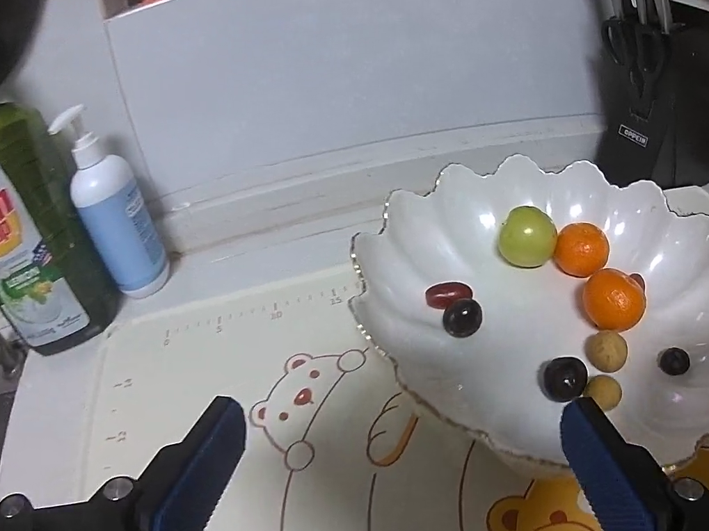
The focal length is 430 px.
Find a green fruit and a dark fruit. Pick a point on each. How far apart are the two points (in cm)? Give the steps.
Green fruit: at (525, 242), depth ≈ 32.0 cm
Dark fruit: at (564, 377), depth ≈ 23.6 cm
Difference across the image ≈ 8.7 cm
Depth difference = 32.0 − 23.6 = 8.4 cm
Total distance = √(difference across the image² + depth difference²) = √(8.7² + 8.4²) = 12.1 cm
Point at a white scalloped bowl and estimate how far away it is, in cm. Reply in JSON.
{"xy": [479, 384], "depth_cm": 26.2}
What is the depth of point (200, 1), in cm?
27.3
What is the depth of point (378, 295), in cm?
26.9
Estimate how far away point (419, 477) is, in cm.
22.6
